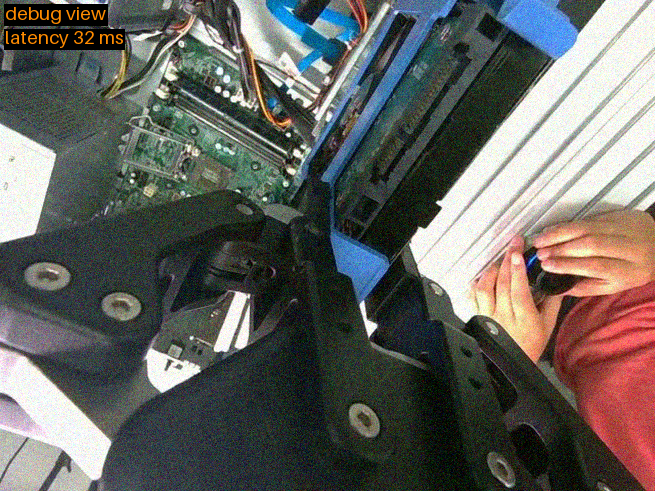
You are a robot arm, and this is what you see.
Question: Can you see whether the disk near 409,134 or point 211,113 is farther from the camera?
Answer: Point 211,113

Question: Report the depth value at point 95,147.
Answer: ~14.7 inches

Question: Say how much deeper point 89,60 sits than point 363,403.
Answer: ~13.7 inches

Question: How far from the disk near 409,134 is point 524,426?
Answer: ~3.1 inches

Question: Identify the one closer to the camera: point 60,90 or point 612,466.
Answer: Point 612,466

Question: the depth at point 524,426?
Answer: ~3.8 inches

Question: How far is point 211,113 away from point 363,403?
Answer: ~16.0 inches

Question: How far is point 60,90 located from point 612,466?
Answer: ~18.3 inches

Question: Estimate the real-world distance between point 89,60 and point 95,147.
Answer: ~4.4 inches

